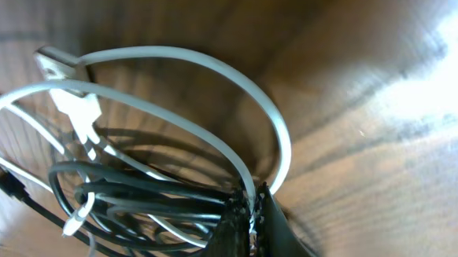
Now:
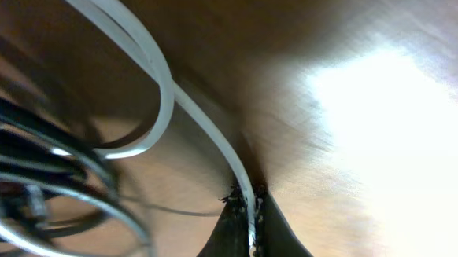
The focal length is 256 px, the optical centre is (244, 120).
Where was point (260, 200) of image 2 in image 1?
on the gripper
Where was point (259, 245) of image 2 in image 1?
on the gripper
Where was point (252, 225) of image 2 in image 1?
on the gripper
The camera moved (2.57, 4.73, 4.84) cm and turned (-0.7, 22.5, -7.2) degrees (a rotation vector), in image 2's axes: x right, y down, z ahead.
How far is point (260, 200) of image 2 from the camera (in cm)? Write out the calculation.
In image 1: it moves with the camera, so can't triangulate
Depth by eye: about 8.8 cm
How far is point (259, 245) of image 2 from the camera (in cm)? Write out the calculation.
In image 1: it moves with the camera, so can't triangulate
Depth by eye: about 6.4 cm
